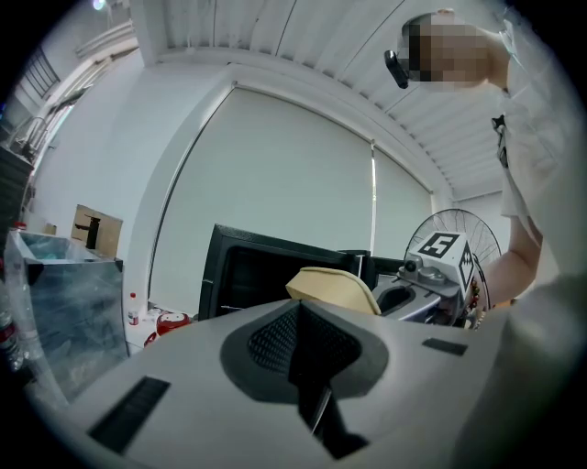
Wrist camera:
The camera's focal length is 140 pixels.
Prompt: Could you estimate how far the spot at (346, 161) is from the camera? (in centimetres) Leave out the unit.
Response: 124.8

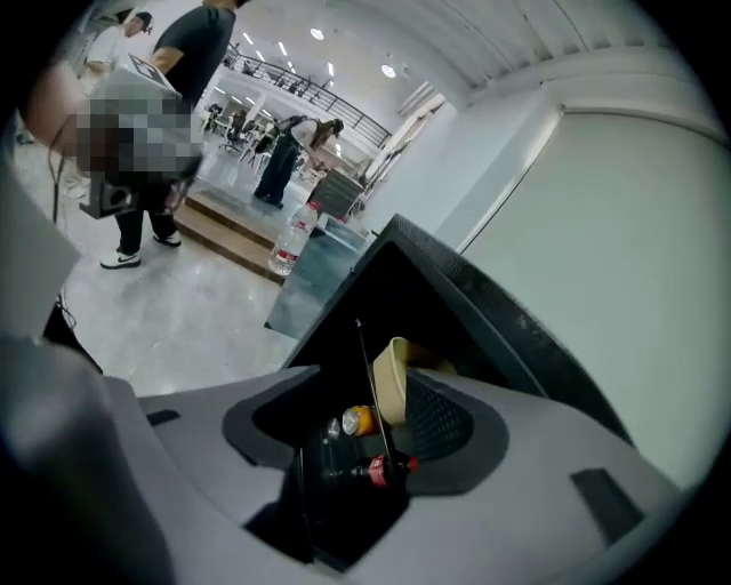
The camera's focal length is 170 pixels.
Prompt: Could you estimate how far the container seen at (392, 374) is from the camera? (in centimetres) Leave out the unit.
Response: 18.2

